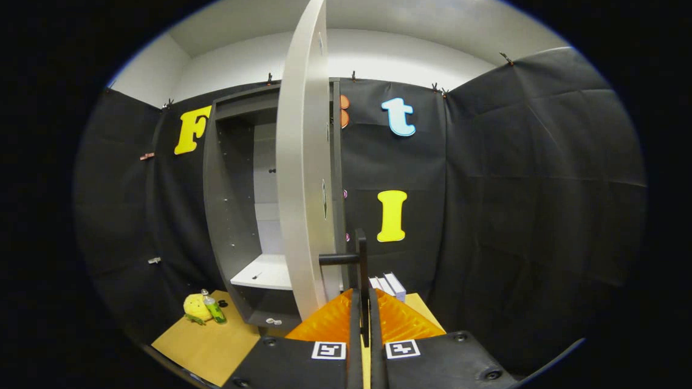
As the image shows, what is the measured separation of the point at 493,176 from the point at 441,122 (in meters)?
0.510

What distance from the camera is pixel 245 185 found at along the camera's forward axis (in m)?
0.670

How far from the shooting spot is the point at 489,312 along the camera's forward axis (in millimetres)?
622

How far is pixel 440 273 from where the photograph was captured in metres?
1.049

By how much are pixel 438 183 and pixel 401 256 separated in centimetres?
52.6

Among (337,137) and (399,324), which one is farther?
(337,137)

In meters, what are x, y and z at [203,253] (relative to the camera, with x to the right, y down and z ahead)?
(-0.752, 0.330, 0.801)

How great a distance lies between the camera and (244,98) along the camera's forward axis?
44.1cm

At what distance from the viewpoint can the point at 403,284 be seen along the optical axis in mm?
1076

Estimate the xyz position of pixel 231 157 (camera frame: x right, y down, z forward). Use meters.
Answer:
(-0.375, -0.143, 0.563)

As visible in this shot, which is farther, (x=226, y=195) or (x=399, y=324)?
(x=226, y=195)

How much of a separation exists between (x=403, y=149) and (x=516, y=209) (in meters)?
0.669

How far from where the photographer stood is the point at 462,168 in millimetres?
919

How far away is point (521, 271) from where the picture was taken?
0.513 metres

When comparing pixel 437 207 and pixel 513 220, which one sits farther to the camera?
pixel 437 207

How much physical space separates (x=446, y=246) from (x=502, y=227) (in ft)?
1.394

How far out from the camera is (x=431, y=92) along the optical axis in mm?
998

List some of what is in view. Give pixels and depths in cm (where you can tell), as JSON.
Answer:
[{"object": "tan board", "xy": [211, 349]}, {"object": "dark grey shoe cabinet", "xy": [229, 209], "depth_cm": 55.8}, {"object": "yellow plush toy", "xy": [196, 307]}, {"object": "white shelf", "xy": [263, 273], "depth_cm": 55.0}]
